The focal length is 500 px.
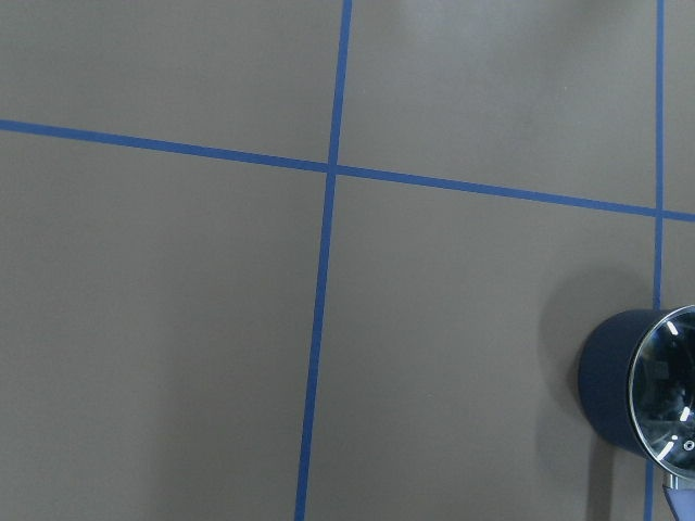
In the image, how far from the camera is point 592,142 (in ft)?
1.956

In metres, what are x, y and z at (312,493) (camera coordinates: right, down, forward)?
(-0.035, 0.231, 0.504)

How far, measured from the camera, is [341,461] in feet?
1.679

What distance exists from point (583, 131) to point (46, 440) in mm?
654

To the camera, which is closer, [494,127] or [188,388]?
[188,388]

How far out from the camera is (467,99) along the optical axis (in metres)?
0.568

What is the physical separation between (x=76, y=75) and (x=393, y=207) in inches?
13.44

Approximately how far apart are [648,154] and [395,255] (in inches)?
13.58

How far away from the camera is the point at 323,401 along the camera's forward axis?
1.682ft

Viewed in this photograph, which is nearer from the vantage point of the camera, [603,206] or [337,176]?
[337,176]

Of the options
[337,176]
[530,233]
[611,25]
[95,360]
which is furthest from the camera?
[611,25]

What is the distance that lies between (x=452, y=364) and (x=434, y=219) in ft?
0.517

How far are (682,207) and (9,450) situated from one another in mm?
773

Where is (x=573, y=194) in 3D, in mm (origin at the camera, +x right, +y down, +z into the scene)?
(264, -79, 587)

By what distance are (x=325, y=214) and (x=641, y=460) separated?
459 mm

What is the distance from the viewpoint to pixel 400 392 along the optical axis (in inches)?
20.85

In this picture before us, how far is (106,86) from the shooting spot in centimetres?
49.4

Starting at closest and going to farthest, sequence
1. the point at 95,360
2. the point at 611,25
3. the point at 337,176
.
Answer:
the point at 95,360 < the point at 337,176 < the point at 611,25

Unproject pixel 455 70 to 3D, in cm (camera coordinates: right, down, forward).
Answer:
(12.2, -21.7, 56.8)

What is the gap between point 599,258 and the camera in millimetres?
588

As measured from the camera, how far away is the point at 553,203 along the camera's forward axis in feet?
1.906

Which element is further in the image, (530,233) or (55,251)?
(530,233)

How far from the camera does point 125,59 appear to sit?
499 millimetres
